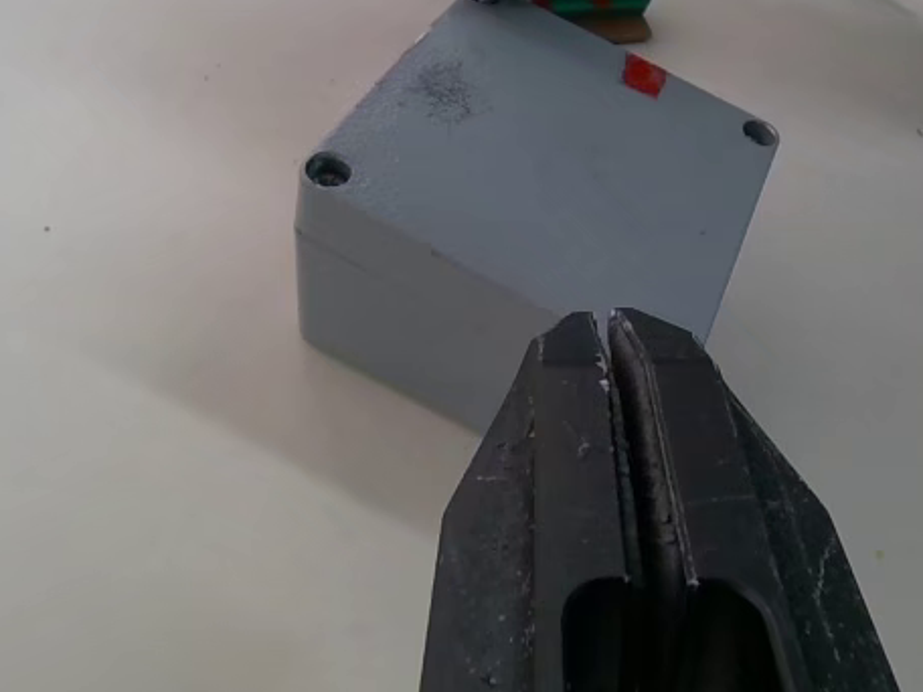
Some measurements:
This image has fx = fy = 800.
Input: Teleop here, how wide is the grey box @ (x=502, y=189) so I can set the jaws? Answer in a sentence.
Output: To fit around the grey box @ (x=502, y=189), the fingers should spread 74 millimeters.
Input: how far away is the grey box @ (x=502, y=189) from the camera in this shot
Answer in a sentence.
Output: The grey box @ (x=502, y=189) lies at roughly 146 millimeters from the camera.
